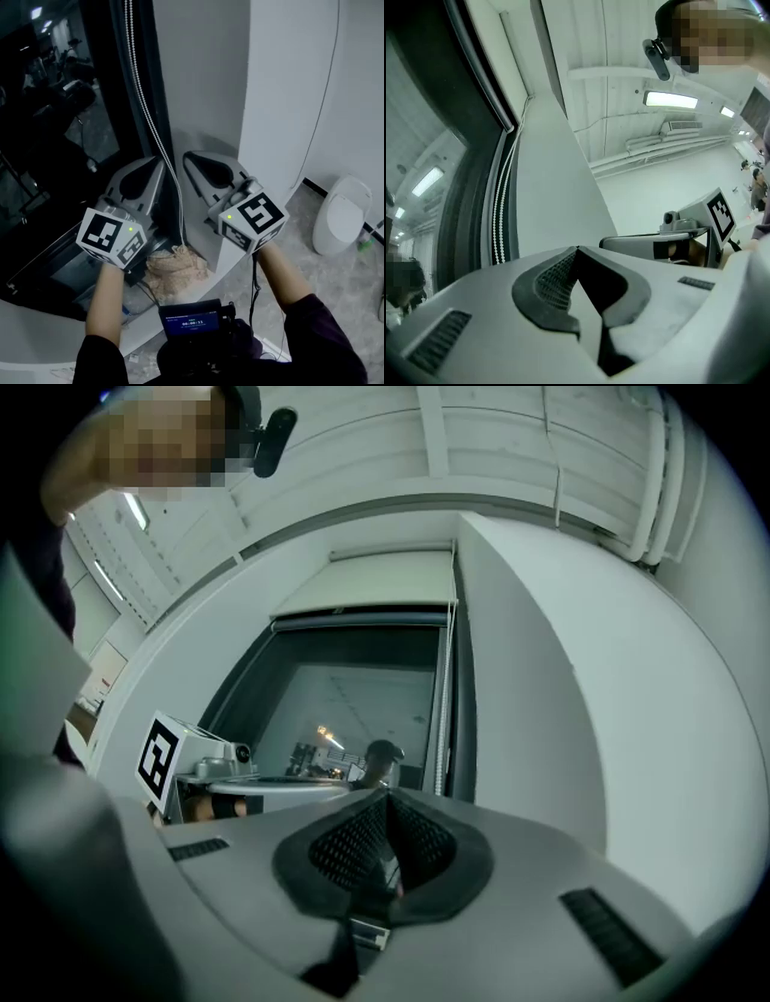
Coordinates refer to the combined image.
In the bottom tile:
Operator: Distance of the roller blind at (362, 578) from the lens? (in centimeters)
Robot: 67.4
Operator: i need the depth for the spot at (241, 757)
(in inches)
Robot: 5.7
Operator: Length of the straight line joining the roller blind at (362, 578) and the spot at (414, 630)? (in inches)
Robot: 13.9
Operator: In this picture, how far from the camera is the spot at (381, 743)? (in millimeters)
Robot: 376
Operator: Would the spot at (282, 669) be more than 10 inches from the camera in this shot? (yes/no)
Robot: yes
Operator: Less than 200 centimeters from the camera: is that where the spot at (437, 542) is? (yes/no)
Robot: yes
